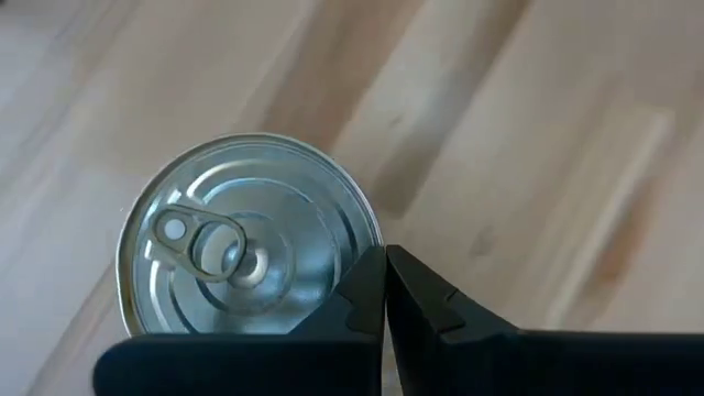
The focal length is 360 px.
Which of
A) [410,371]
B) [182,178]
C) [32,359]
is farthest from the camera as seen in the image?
[32,359]

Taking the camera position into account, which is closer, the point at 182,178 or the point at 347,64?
the point at 182,178

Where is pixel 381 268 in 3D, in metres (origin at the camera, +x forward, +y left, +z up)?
(0.086, -0.006, -0.016)

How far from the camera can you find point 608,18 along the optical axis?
0.561 feet

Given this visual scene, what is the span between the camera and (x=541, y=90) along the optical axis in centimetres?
16.7

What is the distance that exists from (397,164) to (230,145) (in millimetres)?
73

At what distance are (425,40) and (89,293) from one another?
0.610 feet

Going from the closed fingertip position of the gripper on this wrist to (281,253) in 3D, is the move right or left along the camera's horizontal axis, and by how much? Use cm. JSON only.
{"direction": "left", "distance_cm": 3.6}

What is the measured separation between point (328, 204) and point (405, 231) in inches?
1.84

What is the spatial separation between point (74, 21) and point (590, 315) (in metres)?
0.268

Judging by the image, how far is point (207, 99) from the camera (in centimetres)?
15.8

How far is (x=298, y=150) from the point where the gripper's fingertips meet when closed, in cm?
5.1

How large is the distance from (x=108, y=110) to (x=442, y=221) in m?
0.156

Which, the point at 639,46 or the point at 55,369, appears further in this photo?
the point at 639,46

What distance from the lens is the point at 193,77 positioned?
0.517 ft

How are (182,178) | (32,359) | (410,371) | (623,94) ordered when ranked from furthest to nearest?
(623,94) → (32,359) → (182,178) → (410,371)

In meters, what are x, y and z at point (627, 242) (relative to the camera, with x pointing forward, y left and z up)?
(0.166, -0.129, -0.020)

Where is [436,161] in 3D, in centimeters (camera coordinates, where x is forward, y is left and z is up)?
(16.3, -3.7, 1.8)

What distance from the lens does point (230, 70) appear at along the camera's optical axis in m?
0.159

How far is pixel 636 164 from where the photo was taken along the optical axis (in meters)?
0.168

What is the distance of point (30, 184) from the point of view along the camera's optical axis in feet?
0.496

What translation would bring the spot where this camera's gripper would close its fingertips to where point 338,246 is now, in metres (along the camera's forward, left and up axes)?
(0.018, 0.016, 0.003)

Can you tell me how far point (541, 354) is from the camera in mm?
35

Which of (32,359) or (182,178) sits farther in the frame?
(32,359)

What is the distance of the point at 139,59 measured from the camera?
0.514 ft

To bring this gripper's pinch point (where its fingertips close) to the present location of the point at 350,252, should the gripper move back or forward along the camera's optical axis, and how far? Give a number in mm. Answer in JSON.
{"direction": "forward", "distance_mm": 18}

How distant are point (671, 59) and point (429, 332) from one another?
20.1 centimetres
